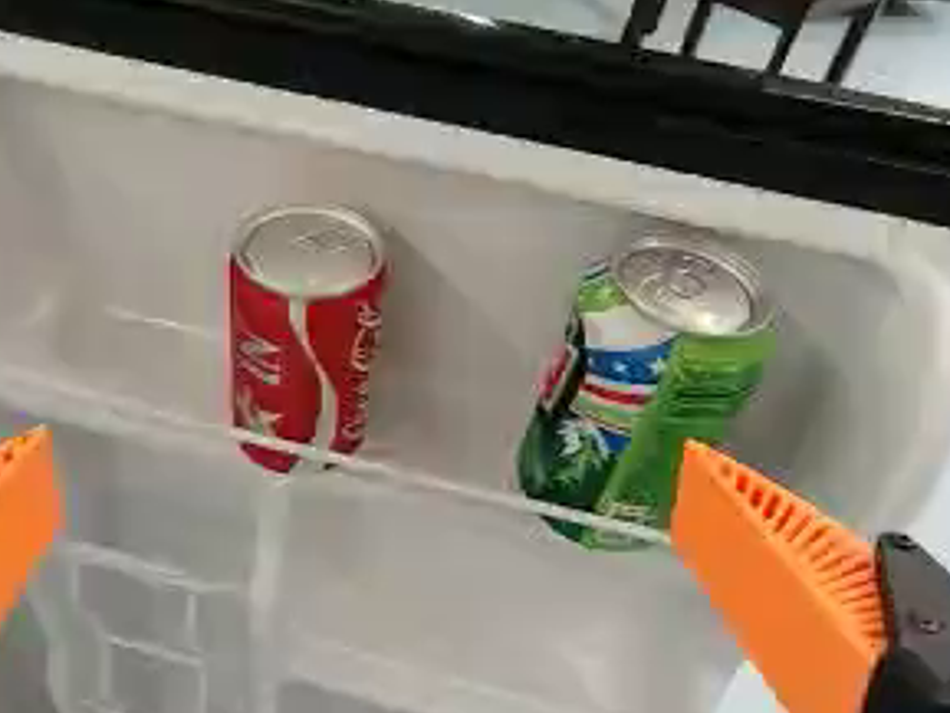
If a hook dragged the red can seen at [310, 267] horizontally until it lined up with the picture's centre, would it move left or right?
right
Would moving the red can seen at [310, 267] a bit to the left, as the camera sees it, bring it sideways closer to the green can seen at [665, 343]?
no
